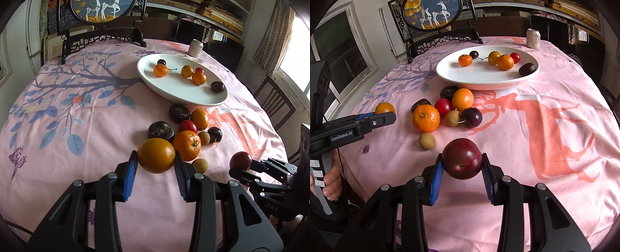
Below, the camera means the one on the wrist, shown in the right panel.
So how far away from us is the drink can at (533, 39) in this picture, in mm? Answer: 329
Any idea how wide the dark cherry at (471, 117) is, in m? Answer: 0.027
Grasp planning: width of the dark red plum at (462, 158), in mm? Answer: 37
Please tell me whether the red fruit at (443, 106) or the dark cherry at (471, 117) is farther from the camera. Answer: red fruit
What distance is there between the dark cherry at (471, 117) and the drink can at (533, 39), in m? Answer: 0.480
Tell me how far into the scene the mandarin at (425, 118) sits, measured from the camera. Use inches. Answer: 6.5
